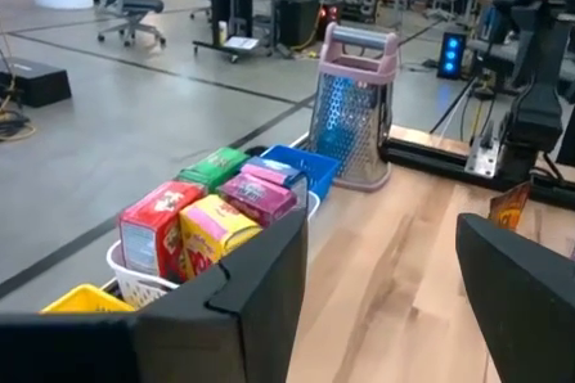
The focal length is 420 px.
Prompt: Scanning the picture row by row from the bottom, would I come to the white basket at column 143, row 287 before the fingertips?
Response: yes

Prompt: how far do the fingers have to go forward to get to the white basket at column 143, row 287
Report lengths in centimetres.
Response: 20.1 cm

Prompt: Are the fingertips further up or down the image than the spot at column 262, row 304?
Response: up

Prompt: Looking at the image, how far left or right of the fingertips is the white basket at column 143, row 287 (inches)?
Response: 7.3 in to the left

